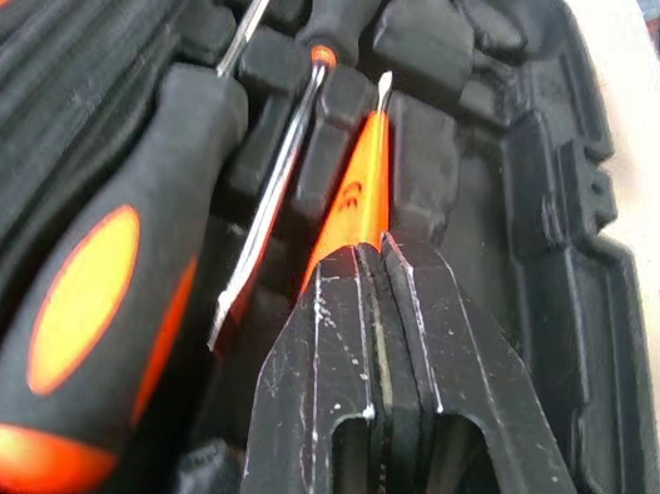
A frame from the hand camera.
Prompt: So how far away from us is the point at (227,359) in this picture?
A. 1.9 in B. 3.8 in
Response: B

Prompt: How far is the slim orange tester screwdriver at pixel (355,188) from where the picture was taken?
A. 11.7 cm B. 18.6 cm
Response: A

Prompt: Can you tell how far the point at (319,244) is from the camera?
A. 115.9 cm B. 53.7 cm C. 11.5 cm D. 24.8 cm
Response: C

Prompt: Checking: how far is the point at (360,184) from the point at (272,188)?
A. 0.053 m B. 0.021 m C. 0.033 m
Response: B

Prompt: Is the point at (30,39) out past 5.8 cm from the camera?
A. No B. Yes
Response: B

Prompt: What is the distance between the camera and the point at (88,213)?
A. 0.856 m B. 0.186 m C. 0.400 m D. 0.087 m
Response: D

